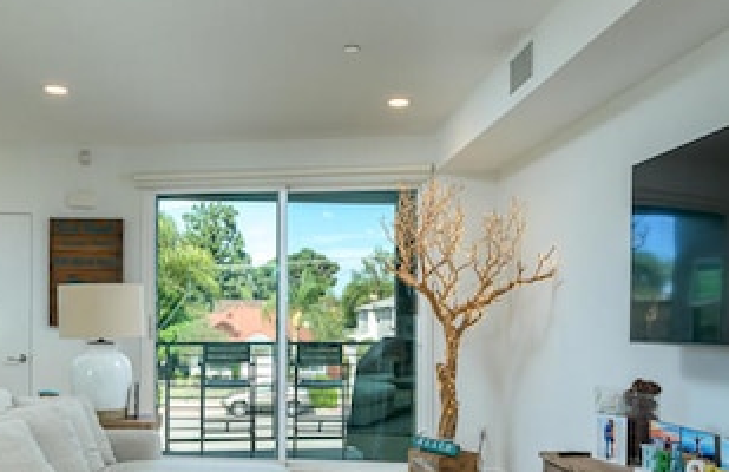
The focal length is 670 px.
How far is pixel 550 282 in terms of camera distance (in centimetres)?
436

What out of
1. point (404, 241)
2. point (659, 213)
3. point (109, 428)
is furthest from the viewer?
point (404, 241)

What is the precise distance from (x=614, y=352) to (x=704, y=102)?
126 centimetres

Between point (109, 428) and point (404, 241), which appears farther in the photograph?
point (404, 241)

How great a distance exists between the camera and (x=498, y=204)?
5.26m

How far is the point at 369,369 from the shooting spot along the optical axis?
5220 millimetres

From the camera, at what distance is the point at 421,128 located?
523cm

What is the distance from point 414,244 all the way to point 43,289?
2.90 m

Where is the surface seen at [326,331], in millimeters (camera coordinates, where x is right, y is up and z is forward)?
(-312, -759, 5231)

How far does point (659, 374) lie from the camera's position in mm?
3220

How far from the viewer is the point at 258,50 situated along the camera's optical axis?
11.8ft

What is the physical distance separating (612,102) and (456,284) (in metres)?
1.67

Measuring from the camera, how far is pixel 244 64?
12.4 feet

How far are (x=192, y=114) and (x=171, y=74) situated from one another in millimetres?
739

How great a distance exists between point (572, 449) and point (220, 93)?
2.95 meters

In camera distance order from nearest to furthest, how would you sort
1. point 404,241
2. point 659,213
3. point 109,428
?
1. point 659,213
2. point 109,428
3. point 404,241

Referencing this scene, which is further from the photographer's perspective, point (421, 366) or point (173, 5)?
point (421, 366)

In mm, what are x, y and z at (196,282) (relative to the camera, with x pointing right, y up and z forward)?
(-1356, -374, 5270)

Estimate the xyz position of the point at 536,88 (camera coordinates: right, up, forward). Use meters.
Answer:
(0.79, 0.68, 3.51)

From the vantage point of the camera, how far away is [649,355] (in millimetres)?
3294

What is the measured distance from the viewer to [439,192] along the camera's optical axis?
16.8 feet

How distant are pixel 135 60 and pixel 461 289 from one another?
9.13 ft

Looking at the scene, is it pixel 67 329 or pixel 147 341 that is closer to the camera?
pixel 67 329
